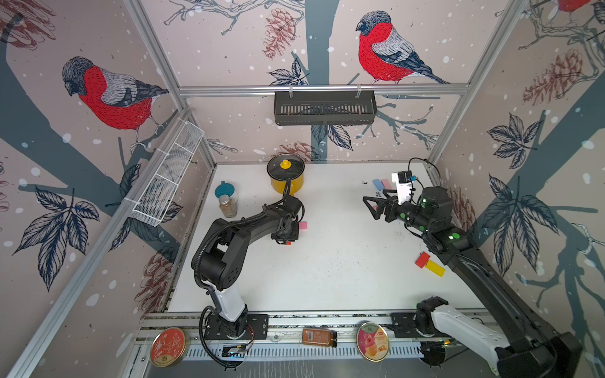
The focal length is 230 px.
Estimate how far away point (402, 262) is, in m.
0.89
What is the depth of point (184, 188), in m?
1.05
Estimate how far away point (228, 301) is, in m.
0.56
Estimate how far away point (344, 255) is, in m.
0.91
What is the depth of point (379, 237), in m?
0.96
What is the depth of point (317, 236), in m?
0.96
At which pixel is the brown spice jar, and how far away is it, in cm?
(227, 205), 96.2 cm
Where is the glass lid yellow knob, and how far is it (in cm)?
(283, 167), 103.5 cm
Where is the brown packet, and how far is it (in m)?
(315, 336), 0.693 m
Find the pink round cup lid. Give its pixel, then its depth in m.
(373, 340), 0.690 m
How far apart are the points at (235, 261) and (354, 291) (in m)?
0.52
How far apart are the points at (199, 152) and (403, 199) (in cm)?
100.2
